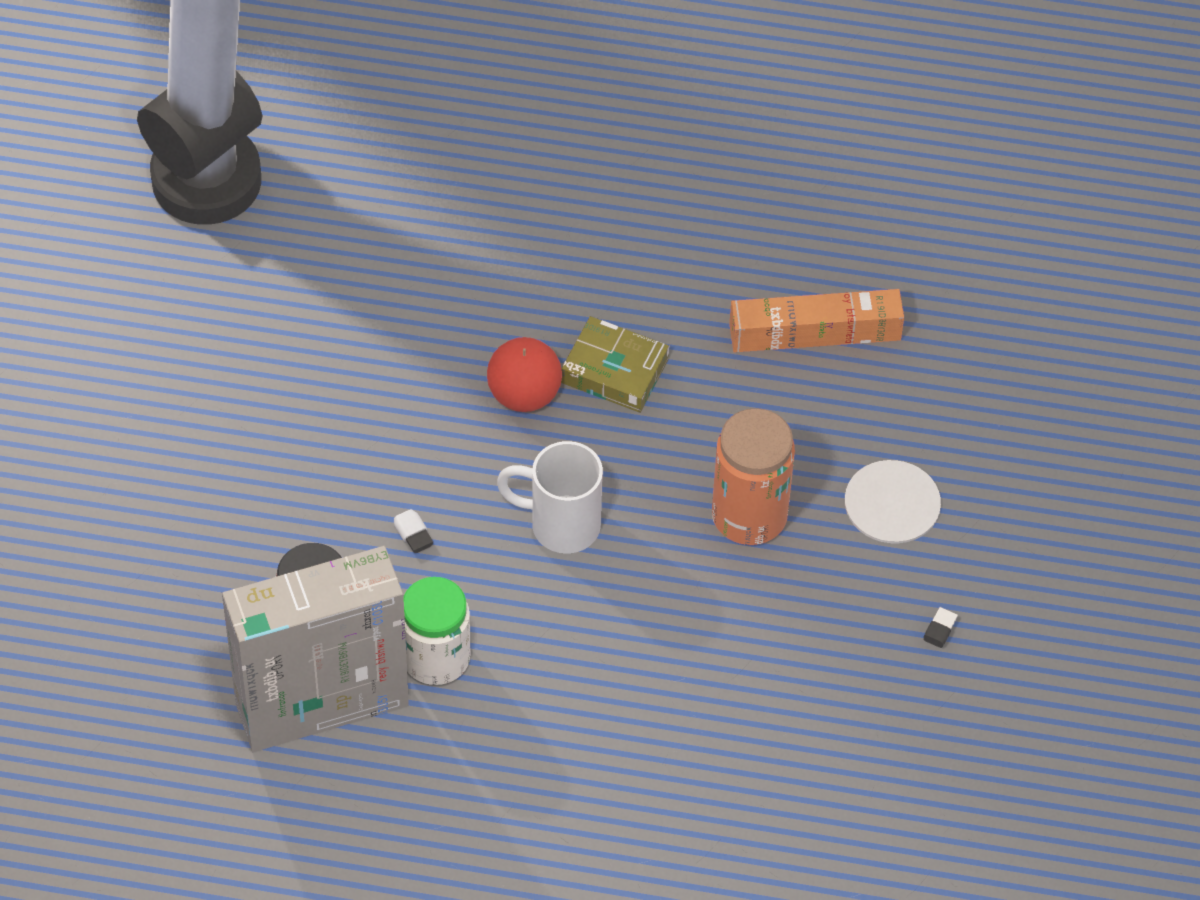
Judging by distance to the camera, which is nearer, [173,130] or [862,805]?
[862,805]

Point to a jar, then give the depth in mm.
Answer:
(753, 476), 3790 mm

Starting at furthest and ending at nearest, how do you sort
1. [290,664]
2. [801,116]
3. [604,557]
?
[801,116], [604,557], [290,664]

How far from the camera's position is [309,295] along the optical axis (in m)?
4.053

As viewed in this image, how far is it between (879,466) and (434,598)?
0.506 metres

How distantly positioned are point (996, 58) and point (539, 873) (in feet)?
3.631

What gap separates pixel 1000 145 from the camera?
13.699ft

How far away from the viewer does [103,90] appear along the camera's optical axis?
4.194 meters

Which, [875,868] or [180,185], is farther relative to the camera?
[180,185]

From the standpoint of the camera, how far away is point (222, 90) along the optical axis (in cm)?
394.1

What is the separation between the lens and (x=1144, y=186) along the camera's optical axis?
414.9 centimetres

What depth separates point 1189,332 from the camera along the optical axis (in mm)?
4047

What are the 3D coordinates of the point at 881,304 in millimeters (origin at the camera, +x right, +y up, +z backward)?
(290, 150, -4007)

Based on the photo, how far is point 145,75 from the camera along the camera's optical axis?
420.7 cm

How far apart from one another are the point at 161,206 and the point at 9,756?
0.664 meters

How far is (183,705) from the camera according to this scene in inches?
149.07

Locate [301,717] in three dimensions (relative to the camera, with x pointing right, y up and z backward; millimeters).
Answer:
(-287, -257, -3735)

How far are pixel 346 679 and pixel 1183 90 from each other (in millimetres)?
1184
